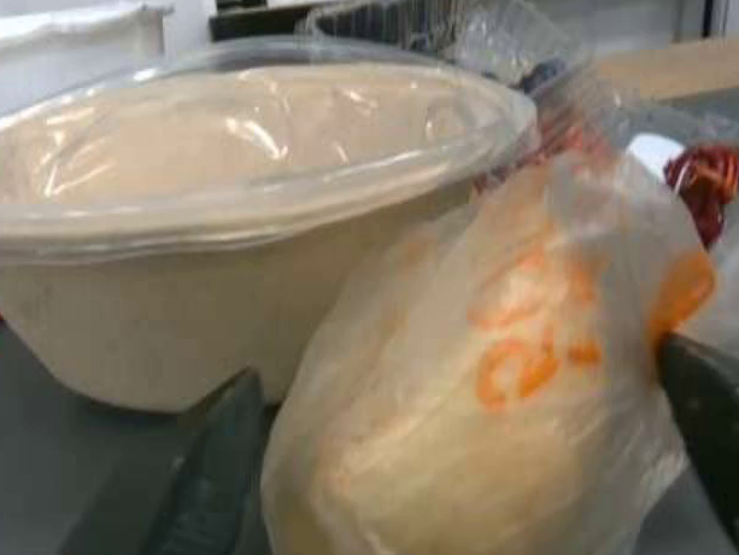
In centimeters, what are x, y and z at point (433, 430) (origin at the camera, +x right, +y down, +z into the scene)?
(1.0, 1.9, 9.3)

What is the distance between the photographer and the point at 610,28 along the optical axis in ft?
9.71

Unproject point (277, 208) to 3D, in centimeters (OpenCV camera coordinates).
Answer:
(-2.1, -1.2, 13.7)

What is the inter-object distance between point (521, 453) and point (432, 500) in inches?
0.63

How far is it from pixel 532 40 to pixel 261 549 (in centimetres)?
33.4

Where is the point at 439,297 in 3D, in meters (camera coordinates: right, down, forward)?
(0.013, 0.003, 0.106)

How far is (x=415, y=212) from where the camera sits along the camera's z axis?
0.16m

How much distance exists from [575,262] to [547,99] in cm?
27.2

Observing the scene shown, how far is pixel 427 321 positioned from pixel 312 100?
0.16 meters

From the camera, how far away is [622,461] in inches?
4.25

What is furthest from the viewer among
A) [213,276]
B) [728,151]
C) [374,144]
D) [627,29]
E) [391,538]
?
[627,29]

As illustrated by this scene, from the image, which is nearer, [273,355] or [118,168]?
[273,355]

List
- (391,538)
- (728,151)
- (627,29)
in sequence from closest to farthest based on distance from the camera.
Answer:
(391,538) < (728,151) < (627,29)

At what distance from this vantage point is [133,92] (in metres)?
0.25

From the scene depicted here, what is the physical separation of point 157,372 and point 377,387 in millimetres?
103

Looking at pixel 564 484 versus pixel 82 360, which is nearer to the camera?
pixel 564 484

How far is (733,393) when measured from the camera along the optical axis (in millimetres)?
96

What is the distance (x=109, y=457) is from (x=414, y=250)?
122 millimetres

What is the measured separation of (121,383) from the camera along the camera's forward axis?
0.620ft

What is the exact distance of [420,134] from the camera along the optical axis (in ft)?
0.72

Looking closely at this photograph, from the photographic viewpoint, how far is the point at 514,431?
0.09 meters

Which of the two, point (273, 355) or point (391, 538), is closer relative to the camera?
point (391, 538)

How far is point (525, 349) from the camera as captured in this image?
9.6cm
